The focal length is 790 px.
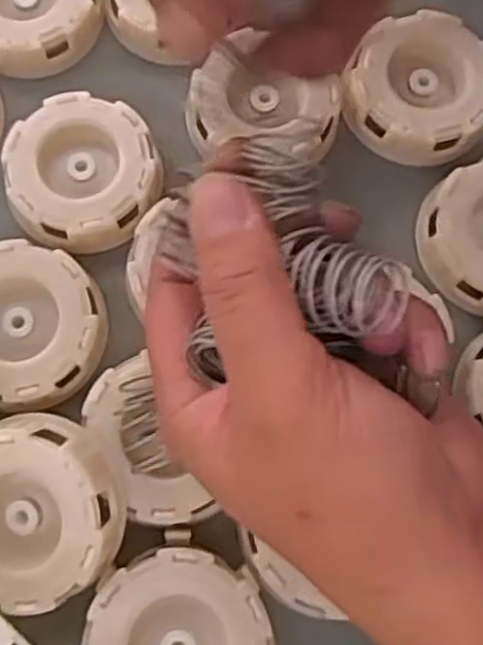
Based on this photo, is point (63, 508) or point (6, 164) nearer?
point (63, 508)

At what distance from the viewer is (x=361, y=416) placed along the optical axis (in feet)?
0.658

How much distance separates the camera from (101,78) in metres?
0.338

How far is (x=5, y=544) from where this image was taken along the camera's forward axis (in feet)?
0.888

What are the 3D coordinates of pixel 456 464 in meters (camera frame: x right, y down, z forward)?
(0.057, 0.037, 0.220)

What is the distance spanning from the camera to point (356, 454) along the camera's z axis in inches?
7.80

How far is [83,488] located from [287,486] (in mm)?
92

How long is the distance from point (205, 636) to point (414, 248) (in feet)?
0.549

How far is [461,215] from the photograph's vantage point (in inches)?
12.27

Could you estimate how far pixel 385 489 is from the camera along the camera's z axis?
0.651 ft

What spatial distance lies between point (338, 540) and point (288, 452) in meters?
0.025

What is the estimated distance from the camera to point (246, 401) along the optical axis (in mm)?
196

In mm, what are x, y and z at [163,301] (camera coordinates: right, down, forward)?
(-23, -6, 236)

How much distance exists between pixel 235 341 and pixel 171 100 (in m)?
0.179

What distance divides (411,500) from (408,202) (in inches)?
6.62

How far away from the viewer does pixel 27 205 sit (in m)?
0.302

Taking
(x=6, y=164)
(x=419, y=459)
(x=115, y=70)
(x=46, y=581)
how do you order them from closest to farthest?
1. (x=419, y=459)
2. (x=46, y=581)
3. (x=6, y=164)
4. (x=115, y=70)

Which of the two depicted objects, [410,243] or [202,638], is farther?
[410,243]

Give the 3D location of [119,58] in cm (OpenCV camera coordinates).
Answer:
(-5.4, -11.7, 34.0)

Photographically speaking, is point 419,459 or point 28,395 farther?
point 28,395

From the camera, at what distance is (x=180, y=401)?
227 mm

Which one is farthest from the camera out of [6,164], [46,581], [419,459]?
[6,164]

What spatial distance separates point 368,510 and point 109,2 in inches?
9.64
